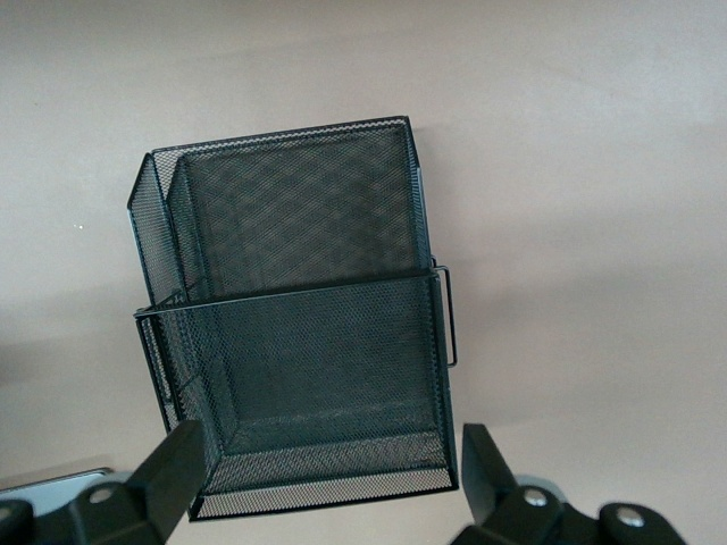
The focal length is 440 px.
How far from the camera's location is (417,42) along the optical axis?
456 millimetres

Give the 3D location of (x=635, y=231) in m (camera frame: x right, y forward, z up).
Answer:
(0.307, 0.497, 0.049)

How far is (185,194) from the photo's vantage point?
0.469 meters

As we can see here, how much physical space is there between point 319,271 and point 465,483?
0.376 m

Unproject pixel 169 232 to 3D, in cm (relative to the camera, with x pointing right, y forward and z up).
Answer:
(-18.9, 42.2, 4.1)

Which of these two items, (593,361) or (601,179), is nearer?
(601,179)

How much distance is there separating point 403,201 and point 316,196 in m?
0.097

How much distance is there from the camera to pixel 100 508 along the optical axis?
100 millimetres

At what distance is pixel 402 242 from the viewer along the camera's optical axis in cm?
49.7

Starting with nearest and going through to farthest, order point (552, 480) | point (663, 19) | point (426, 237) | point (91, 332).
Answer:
point (426, 237) < point (663, 19) < point (91, 332) < point (552, 480)

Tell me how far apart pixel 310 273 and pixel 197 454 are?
0.364 metres

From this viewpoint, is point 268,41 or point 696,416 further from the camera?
point 696,416

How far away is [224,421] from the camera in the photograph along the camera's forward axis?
496mm

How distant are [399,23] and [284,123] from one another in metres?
0.157

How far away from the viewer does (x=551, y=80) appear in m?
0.464

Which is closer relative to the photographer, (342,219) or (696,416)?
(342,219)

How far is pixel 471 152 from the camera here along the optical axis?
479 mm

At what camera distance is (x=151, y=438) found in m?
0.546

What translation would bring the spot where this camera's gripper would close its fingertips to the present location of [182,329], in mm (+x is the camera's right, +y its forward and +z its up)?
(-168, 261, 6)

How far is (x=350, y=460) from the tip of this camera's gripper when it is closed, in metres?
0.300

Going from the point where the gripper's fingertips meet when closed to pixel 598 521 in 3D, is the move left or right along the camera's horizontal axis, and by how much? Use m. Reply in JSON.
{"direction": "right", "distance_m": 0.065}

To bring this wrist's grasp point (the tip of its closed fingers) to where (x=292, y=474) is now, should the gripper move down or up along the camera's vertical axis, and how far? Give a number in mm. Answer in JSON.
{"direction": "down", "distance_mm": 136}

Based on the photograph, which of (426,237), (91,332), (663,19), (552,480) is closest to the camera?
(426,237)

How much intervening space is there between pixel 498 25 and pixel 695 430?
1.783ft

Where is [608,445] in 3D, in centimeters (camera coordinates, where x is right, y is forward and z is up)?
(30.7, 55.3, -21.8)

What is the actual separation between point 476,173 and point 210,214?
29.8 centimetres

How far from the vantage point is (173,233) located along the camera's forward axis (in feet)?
1.407
